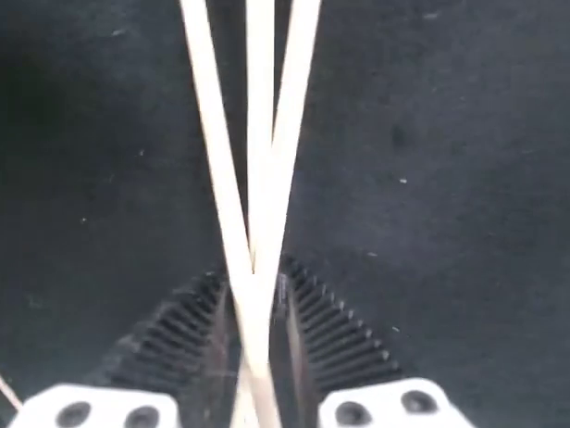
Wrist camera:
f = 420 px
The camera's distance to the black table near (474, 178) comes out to 133 mm.
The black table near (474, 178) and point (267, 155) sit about 68 mm from each other.
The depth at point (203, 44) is 109 mm.
